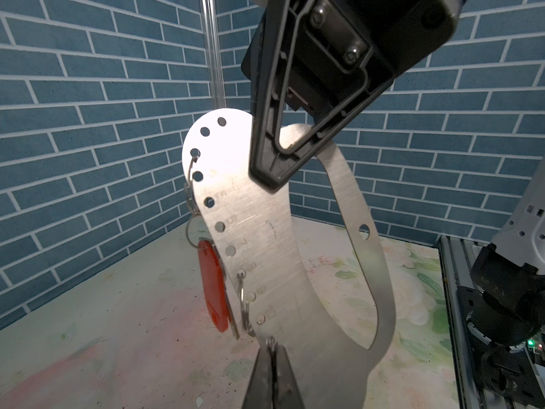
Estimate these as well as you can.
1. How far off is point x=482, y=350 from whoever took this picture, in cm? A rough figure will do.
Approximately 34 centimetres.
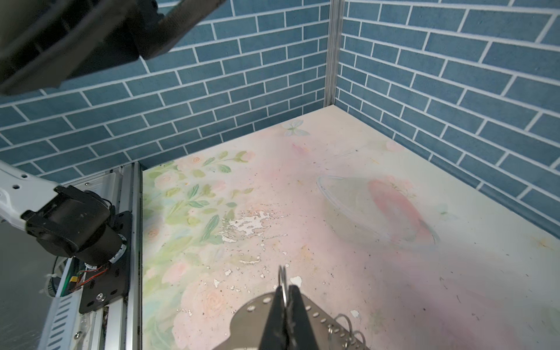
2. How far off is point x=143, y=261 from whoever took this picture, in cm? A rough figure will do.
Approximately 39 centimetres.
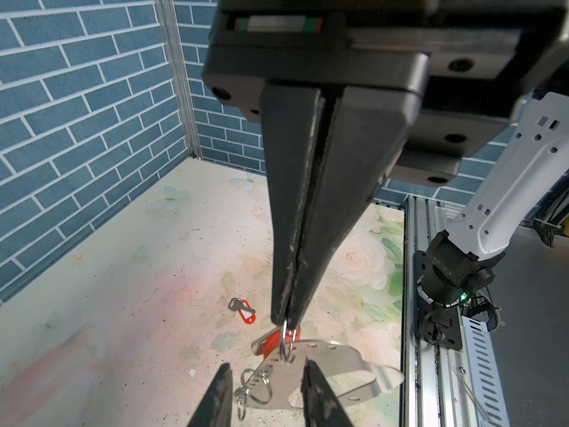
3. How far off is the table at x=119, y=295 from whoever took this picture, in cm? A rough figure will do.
Approximately 44 centimetres.
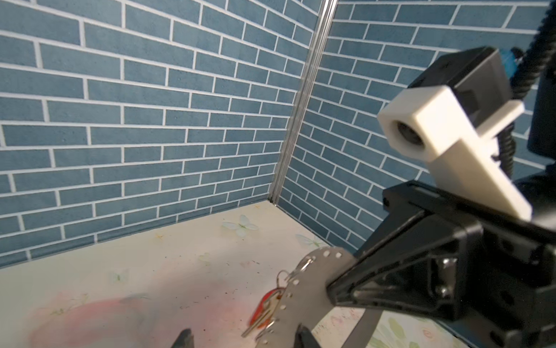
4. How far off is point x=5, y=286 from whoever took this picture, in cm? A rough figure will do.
Approximately 35 centimetres.
